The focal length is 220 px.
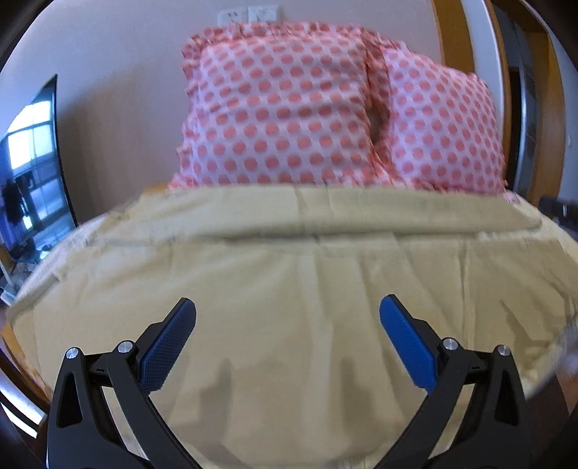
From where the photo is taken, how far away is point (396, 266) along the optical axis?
20.7 cm

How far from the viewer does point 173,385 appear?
0.107 metres

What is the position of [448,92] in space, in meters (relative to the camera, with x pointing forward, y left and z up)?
(0.345, -0.386, 0.346)

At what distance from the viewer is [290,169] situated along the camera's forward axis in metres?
0.436

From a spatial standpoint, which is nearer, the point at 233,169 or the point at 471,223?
the point at 471,223

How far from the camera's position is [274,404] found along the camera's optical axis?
0.340 feet

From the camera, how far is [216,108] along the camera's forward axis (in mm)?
411

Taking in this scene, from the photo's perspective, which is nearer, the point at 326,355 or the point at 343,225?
the point at 326,355

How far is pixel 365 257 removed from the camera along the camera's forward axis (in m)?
0.223

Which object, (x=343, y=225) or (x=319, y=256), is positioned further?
(x=343, y=225)

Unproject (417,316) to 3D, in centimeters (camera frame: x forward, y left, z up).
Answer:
(15.0, -10.5, -6.5)

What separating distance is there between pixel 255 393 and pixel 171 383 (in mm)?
58

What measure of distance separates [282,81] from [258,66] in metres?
0.071

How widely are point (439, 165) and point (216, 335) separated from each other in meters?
0.528

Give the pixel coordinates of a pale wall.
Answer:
(119, 90)

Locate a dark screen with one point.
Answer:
(32, 162)

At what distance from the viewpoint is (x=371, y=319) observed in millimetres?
156

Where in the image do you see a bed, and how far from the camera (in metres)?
(289, 288), 0.191 metres

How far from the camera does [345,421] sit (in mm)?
90

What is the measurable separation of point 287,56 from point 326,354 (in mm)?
539
